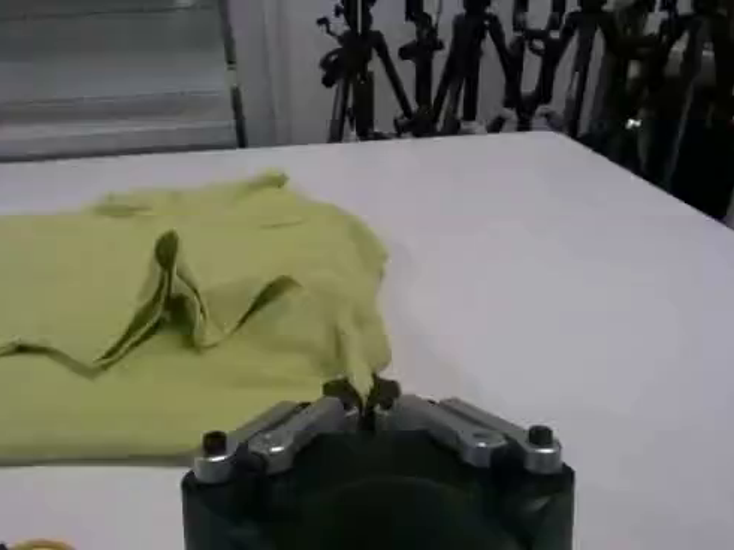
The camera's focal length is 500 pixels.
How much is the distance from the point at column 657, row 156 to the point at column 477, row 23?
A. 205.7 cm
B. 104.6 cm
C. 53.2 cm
C. 53.2 cm
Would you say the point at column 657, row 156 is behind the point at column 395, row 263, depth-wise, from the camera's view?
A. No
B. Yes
B. Yes
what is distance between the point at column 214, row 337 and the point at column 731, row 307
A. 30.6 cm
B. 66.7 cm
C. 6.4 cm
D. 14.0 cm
A. 30.6 cm
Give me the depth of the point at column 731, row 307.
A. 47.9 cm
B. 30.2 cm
B. 30.2 cm
